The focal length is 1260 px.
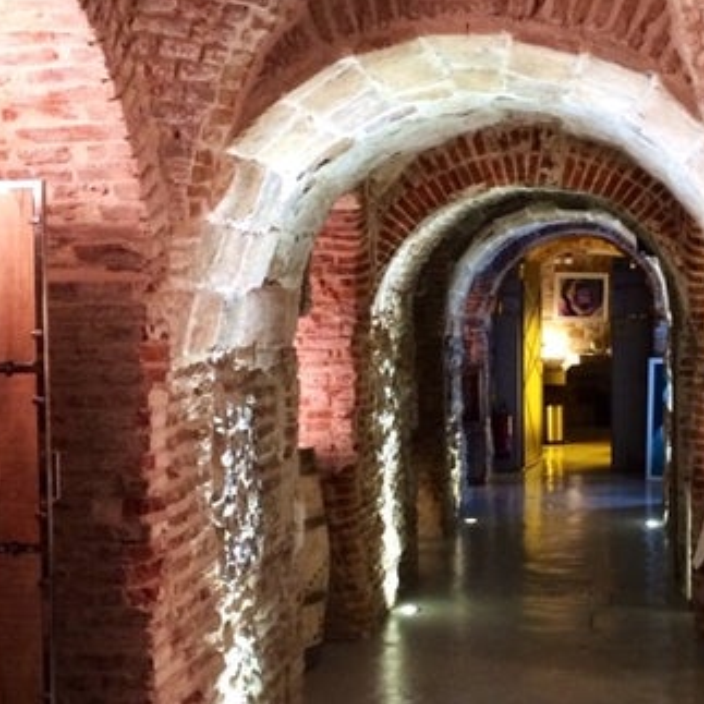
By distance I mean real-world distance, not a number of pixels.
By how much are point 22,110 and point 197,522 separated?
1.92 meters

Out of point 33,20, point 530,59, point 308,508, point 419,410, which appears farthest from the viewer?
point 419,410

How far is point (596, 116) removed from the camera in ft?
21.9

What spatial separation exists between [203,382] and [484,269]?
10.8 m

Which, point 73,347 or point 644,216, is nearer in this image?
point 73,347

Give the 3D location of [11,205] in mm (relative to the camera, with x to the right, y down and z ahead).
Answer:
(-1240, -533, 4749)

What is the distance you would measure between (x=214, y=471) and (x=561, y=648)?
390cm

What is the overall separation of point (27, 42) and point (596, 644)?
20.1 feet

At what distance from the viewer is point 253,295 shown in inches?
259

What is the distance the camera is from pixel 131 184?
4950mm

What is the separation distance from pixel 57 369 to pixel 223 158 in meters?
1.13

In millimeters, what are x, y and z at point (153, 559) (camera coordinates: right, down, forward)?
(-801, 840, 5173)

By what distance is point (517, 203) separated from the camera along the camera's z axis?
12.7m

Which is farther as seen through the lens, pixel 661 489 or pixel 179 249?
pixel 661 489

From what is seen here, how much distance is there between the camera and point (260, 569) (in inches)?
269

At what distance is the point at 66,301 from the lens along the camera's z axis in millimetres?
5143

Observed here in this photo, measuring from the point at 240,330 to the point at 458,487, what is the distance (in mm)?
8006

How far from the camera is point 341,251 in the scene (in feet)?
29.7

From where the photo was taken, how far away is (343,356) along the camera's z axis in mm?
9172

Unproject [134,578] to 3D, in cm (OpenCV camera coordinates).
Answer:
(-88, 92, 517)

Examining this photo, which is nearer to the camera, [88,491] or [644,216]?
[88,491]

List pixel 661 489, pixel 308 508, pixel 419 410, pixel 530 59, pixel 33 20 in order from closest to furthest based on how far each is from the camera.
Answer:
pixel 33 20 < pixel 530 59 < pixel 308 508 < pixel 419 410 < pixel 661 489

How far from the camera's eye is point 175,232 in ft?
17.2
